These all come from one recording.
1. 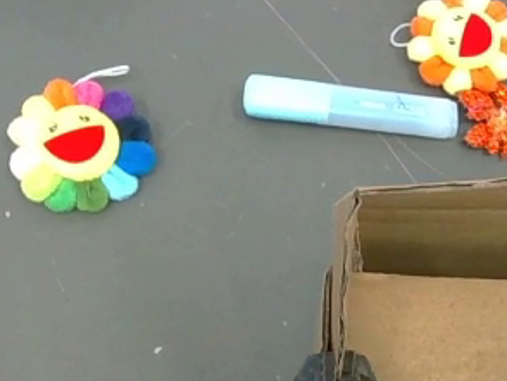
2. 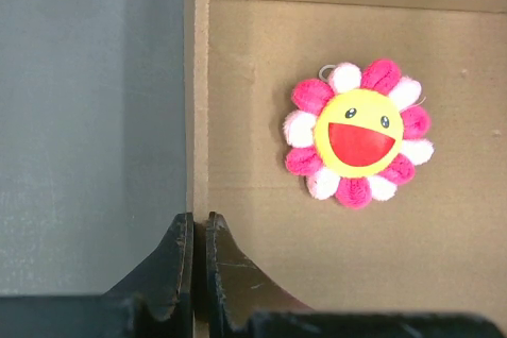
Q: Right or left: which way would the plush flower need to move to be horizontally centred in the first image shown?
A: right
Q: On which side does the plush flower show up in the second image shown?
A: right
